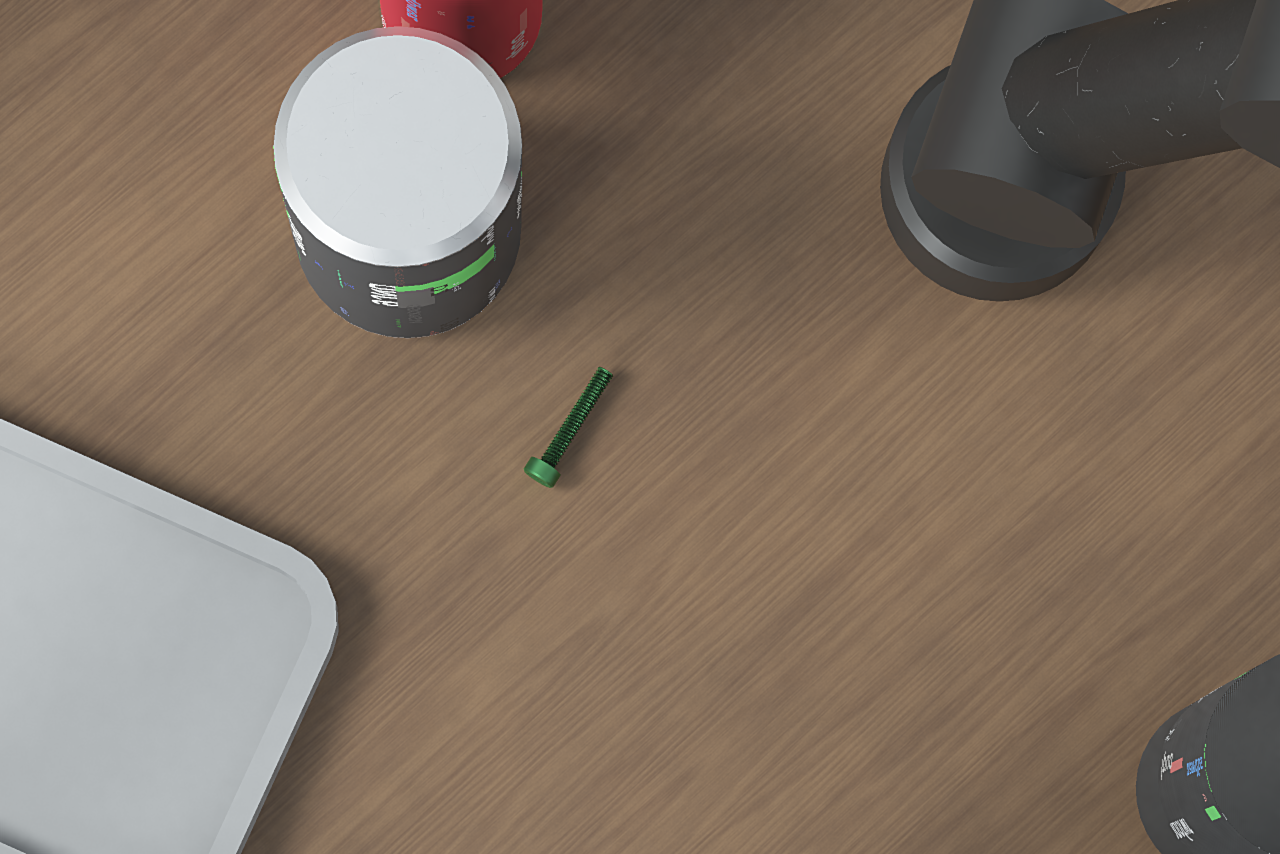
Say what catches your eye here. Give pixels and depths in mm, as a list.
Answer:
- can (401,180): 1049 mm

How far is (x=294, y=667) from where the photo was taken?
1.117 meters

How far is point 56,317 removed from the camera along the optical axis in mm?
1150

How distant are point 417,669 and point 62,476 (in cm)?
13.0

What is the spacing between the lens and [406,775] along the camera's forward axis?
44.35 inches

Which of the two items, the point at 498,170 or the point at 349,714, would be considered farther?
the point at 349,714

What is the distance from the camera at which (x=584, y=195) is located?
1164 mm

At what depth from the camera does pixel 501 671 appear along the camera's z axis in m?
1.134

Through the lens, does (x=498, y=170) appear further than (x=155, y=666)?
No

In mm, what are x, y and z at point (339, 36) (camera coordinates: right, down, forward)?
(-100, -129, 1171)

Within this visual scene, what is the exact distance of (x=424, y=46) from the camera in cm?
105.7

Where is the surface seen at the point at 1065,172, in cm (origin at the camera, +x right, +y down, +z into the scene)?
(12.6, -7.5, 104.8)

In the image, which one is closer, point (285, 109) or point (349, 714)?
point (285, 109)

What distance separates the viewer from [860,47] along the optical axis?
3.861 feet

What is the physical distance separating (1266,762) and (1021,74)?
0.712 ft

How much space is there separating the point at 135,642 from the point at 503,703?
0.119m

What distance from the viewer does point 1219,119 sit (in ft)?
3.147

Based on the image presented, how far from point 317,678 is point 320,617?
0.019 metres
